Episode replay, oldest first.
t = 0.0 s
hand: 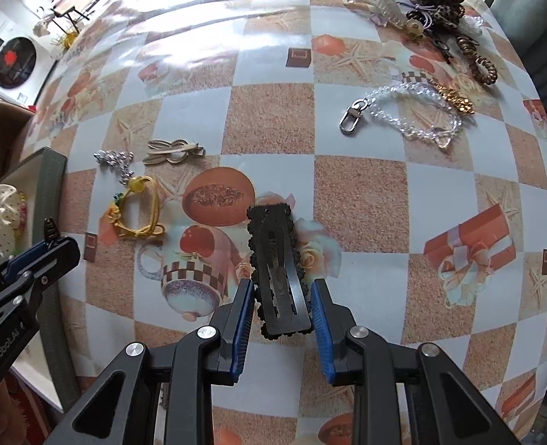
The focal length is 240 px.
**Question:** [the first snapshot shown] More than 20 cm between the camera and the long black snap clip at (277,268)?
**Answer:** No.

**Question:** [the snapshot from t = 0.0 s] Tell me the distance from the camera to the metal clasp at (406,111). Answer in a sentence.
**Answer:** The camera sees the metal clasp at (406,111) at a depth of 15.4 cm.

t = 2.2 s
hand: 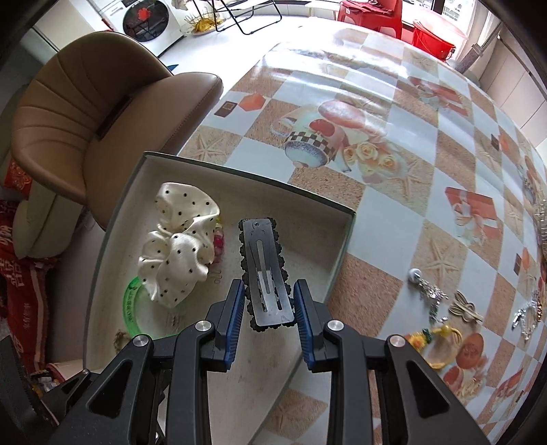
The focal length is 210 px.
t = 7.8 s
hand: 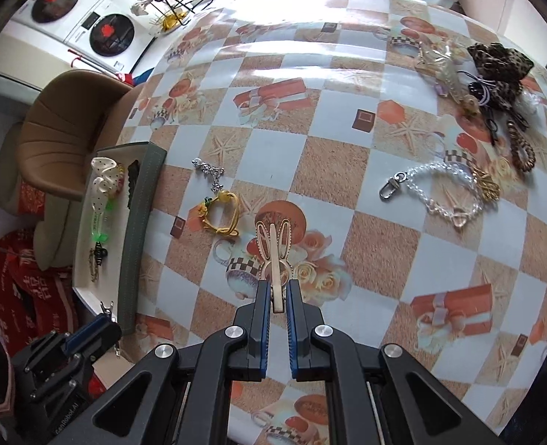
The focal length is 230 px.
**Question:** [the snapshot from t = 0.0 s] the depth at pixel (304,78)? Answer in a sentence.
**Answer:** The distance between the camera and pixel (304,78) comes out to 16.8 cm.

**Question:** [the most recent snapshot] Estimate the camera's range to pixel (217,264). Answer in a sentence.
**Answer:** Pixel (217,264) lies at roughly 23.9 cm from the camera.

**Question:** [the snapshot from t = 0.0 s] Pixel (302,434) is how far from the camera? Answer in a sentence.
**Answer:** From the lens, pixel (302,434) is about 13.2 cm away.

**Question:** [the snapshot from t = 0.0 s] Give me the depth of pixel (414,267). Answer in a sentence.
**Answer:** The distance between the camera and pixel (414,267) comes out to 14.0 cm.

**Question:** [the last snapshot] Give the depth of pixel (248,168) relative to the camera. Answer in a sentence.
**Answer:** The z-distance from the camera to pixel (248,168) is 24.3 cm.

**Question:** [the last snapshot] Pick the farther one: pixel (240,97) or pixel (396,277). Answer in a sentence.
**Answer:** Of the pair pixel (240,97) and pixel (396,277), the one farther out is pixel (240,97).

